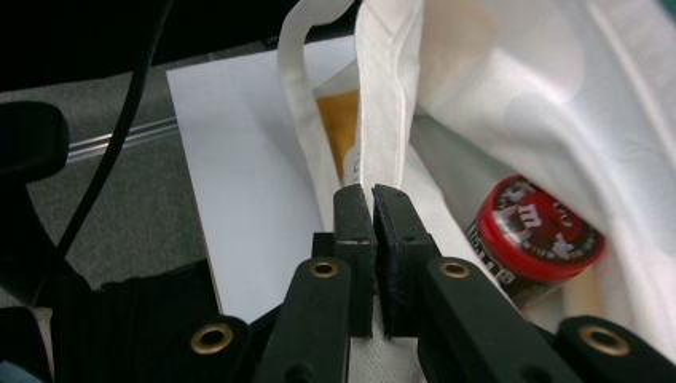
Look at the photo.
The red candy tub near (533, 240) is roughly 0.055 m across.
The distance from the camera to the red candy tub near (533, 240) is 0.187 m.
